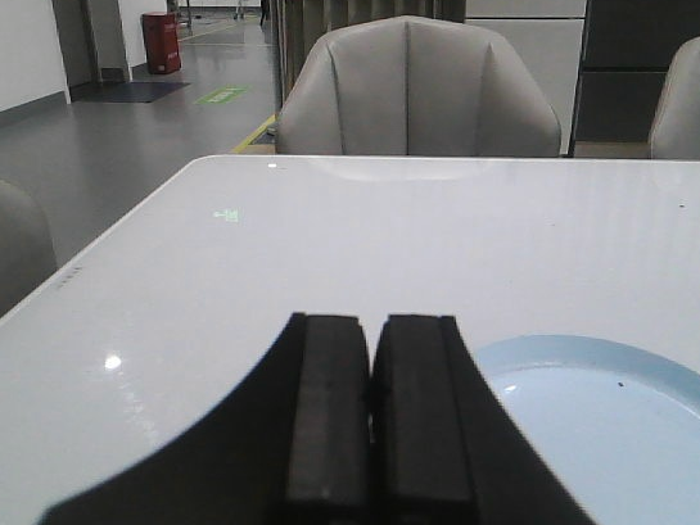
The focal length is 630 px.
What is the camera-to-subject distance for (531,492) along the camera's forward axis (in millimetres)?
73

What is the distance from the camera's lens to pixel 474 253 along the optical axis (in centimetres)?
60.5

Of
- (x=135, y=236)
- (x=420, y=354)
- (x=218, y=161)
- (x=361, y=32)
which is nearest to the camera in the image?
(x=420, y=354)

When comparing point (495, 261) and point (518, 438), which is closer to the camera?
point (518, 438)

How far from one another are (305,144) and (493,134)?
329 millimetres

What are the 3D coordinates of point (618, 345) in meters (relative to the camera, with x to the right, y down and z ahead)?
(0.183, 0.057, 0.430)

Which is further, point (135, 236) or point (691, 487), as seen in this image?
point (135, 236)

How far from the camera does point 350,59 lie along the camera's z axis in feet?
3.620

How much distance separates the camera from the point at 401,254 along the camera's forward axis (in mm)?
606

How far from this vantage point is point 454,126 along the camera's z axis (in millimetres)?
1119

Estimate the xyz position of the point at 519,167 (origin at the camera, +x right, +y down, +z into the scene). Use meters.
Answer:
(0.234, -0.131, 0.855)

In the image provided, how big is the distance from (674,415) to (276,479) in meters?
0.382

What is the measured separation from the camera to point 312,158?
0.913 m

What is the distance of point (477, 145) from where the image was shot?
43.64 inches

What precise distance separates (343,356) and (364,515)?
3.2 cm

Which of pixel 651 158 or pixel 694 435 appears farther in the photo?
pixel 651 158

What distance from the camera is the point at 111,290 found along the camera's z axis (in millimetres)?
557

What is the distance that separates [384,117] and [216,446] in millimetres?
1094

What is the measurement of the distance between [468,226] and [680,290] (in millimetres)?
216

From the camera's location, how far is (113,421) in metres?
0.401

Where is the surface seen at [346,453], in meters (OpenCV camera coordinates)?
(0.000, 0.024, 0.080)

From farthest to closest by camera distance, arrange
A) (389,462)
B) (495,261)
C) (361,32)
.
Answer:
(361,32) → (495,261) → (389,462)
